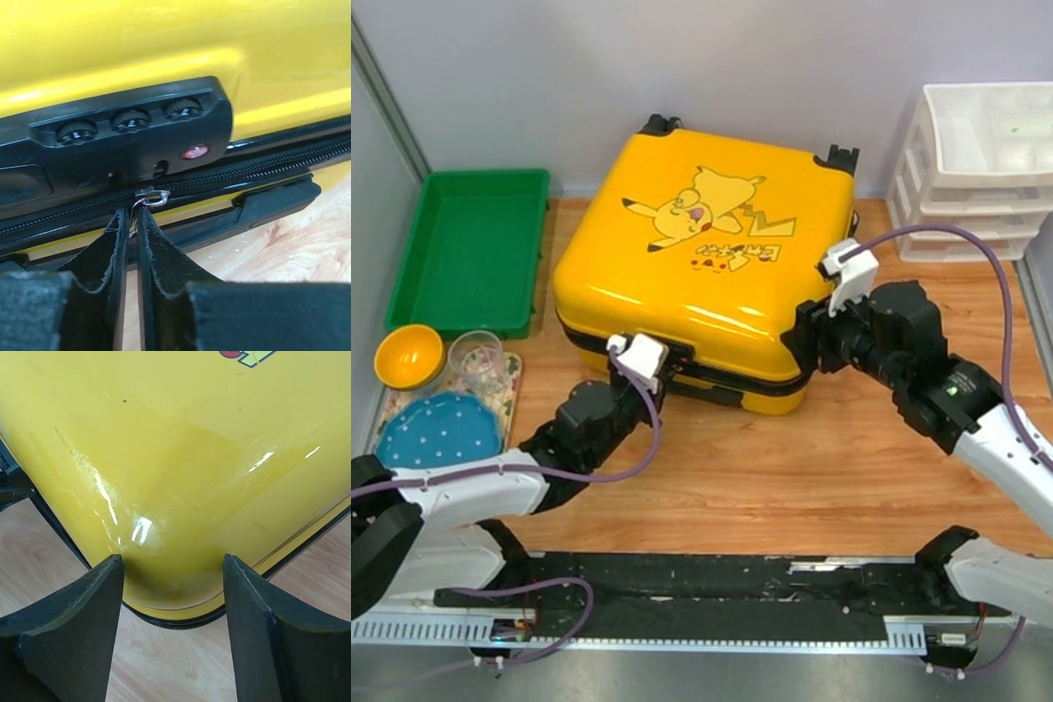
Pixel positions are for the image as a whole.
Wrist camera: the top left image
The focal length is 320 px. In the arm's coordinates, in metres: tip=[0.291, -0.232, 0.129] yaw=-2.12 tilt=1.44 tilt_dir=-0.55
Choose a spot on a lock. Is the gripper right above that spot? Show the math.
Lock: pixel (104, 139)
Where the gripper would land: (132, 215)
Offset right in the picture: about -0.005 m
Offset up in the picture: about -0.007 m (measured parallel to the ground, though from here the point appears above the landing spot)
Picture right, in the arm's axes = (cos(yaw), sin(yaw)) = (cos(-2.12), sin(-2.12)) = (-0.522, -0.853)
Picture up, in the arm's axes = (-sin(yaw), cos(yaw)) = (0.853, -0.522)
Move = offset right * picture right + offset up * picture up = -0.005 * (-0.522, -0.853) + (-0.007) * (0.853, -0.522) = (-0.003, 0.008) m
New position = tip + move = (0.291, -0.232) + (-0.003, 0.008) = (0.288, -0.224) m
Distance to move = sqrt((-0.003)^2 + 0.008^2) = 0.009 m
Lined up (within 0.02 m)? 0.009 < 0.02, so yes
